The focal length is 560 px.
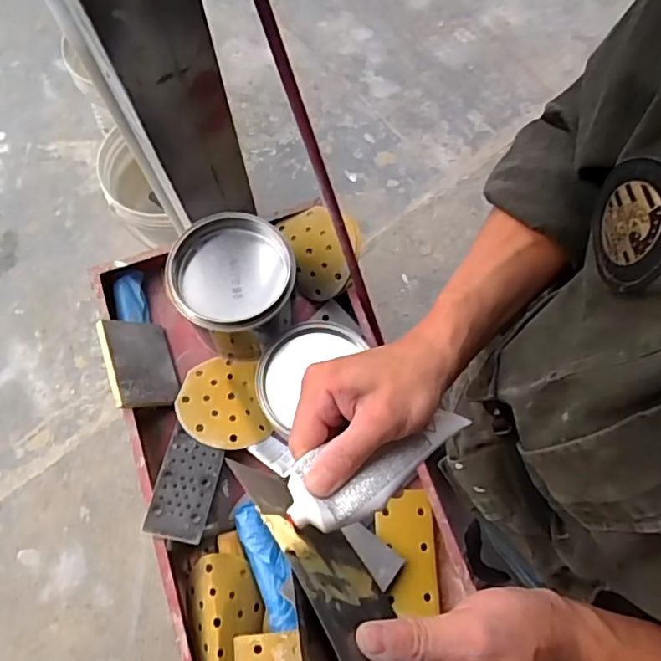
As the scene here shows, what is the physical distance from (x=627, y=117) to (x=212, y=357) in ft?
1.959

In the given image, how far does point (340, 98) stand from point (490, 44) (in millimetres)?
502

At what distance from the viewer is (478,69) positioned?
5.604ft

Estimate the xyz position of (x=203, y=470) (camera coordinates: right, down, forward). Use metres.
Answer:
(-0.157, 0.174, 0.693)

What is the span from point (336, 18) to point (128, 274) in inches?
53.13

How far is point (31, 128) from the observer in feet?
5.567

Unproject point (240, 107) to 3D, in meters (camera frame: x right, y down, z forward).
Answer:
(-0.274, -0.680, 1.705)

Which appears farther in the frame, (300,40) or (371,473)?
(300,40)

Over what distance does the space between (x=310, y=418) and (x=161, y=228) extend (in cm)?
102.1

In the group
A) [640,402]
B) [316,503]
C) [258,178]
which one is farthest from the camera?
[258,178]

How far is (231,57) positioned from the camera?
1.728 meters

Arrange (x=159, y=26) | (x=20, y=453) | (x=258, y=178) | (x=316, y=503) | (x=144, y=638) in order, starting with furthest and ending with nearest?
1. (x=258, y=178)
2. (x=20, y=453)
3. (x=144, y=638)
4. (x=159, y=26)
5. (x=316, y=503)

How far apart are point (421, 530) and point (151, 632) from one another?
871 millimetres

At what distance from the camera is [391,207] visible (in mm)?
1591

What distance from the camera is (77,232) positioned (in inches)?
61.41

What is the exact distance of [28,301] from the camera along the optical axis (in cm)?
147.6

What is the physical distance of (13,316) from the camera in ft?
4.837

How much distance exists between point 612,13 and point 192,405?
72.97 inches

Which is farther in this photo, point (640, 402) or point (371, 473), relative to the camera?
point (371, 473)

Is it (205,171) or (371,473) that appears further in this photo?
(205,171)

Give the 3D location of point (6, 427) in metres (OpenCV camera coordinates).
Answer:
(-0.819, 0.244, 1.411)

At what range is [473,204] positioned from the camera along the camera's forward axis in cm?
158.5

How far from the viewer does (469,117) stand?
65.77 inches
